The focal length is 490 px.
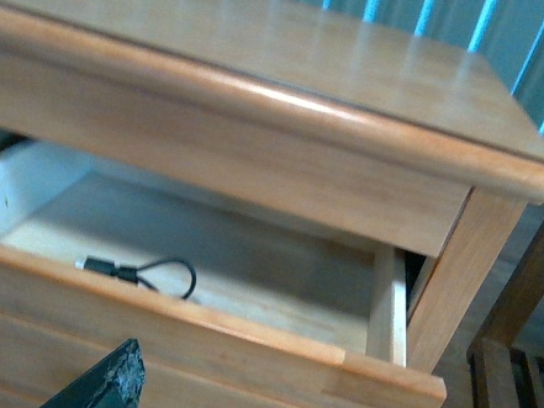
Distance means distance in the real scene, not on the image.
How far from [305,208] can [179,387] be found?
147mm

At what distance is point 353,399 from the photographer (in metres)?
0.25

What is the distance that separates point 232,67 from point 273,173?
74 millimetres

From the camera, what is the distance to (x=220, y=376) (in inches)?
10.48

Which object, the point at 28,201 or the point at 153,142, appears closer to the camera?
the point at 153,142

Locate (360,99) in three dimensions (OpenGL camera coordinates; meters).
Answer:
(0.057, 0.067, -0.318)

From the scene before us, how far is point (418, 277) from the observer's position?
0.39 m

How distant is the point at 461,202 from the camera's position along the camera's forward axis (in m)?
0.32

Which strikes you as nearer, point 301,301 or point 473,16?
point 301,301

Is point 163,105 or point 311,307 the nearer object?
point 163,105

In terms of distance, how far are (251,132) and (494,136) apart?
15.9 centimetres

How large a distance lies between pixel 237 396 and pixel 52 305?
0.11 meters

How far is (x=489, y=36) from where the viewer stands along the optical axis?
1.45 meters

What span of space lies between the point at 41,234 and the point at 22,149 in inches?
3.01

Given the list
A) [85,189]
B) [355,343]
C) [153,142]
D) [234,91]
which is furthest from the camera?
[85,189]

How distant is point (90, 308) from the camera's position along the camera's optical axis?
10.37 inches

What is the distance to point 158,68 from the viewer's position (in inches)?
12.44

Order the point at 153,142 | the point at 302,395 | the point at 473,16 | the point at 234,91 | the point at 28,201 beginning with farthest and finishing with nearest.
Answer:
the point at 473,16
the point at 28,201
the point at 153,142
the point at 234,91
the point at 302,395

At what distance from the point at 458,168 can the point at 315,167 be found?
3.62 inches

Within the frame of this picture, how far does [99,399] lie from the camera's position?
0.262 feet

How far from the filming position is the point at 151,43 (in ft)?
1.06

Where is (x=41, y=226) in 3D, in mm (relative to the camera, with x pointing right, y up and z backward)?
(-212, -21, -461)

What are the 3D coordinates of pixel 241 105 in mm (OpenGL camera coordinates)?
(-19, 61, -315)
